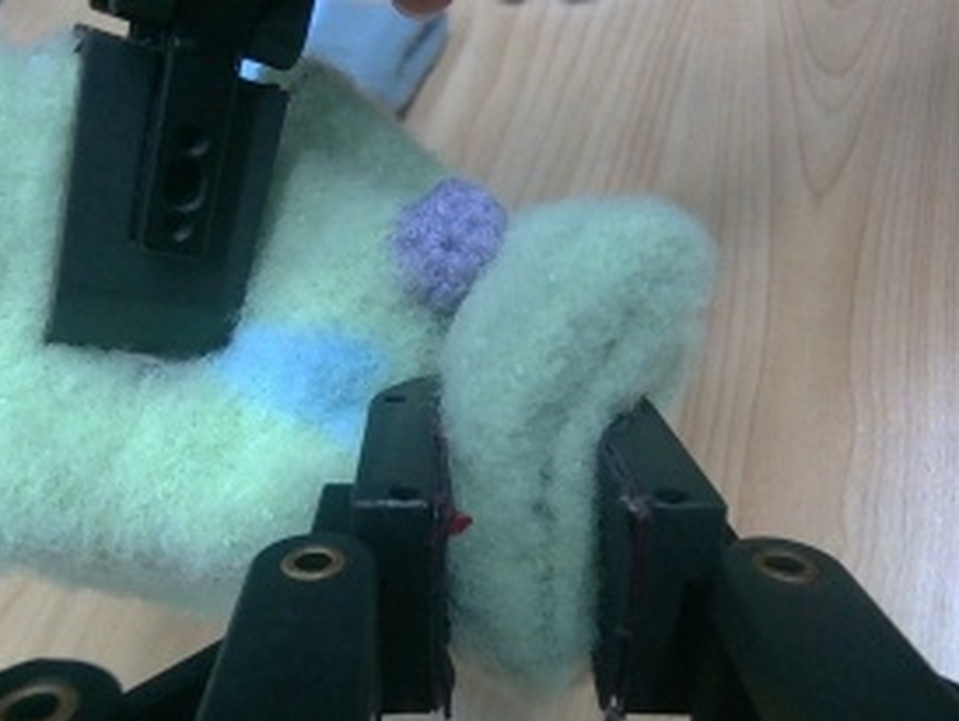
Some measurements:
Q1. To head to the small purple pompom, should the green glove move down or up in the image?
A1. up

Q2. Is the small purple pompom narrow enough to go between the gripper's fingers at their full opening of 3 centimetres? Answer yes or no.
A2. yes

